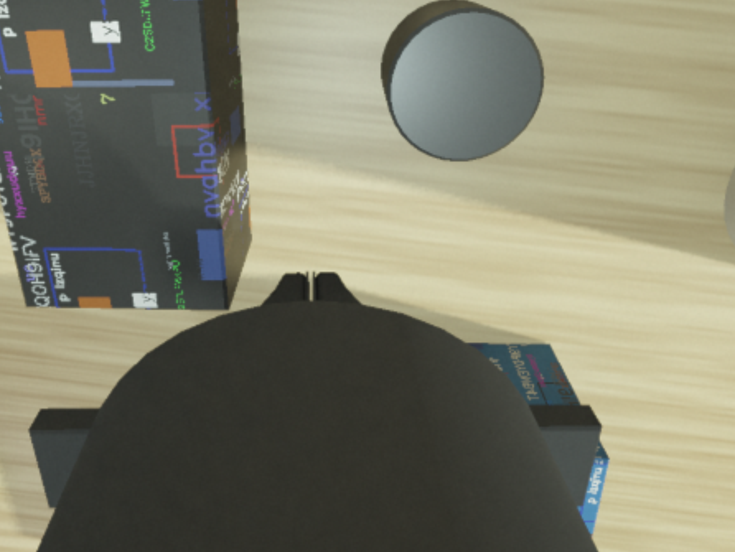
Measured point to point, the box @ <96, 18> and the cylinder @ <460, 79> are 0.07 m apart.
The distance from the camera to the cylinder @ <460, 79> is 0.12 m.
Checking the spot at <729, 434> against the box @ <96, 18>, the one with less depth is the box @ <96, 18>.
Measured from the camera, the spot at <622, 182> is 0.16 m away.
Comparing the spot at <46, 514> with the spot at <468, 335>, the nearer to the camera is the spot at <468, 335>.
